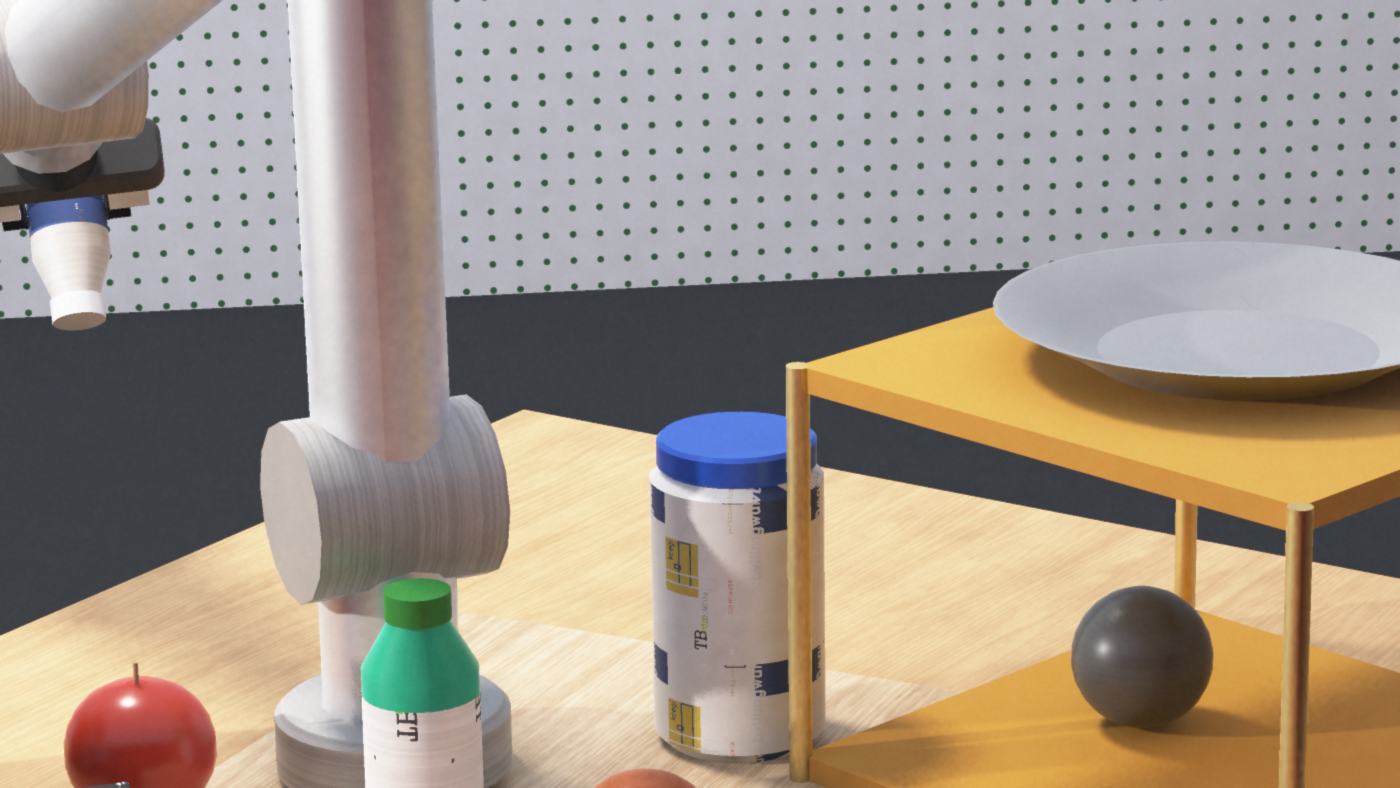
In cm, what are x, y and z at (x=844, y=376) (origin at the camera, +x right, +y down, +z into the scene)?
(6.4, -0.8, 181.6)

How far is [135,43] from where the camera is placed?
197.8 centimetres

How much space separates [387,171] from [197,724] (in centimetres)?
26.7

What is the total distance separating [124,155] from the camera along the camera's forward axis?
87.59 inches

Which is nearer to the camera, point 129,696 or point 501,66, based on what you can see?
point 129,696

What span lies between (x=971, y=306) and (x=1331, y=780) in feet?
11.090

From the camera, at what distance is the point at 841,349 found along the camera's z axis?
504.1 centimetres

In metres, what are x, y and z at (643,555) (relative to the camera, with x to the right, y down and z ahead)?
(-0.030, 0.087, 2.196)

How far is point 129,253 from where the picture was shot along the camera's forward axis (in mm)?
5229

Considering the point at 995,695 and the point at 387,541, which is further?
the point at 995,695

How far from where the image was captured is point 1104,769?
6.122 feet

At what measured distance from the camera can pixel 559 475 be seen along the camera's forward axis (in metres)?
2.329

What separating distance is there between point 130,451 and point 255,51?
27.57 inches

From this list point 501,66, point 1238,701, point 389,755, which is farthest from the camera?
point 501,66

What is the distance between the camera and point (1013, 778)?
1.857 meters

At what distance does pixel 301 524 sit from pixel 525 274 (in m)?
3.471

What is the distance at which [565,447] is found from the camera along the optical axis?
7.805ft
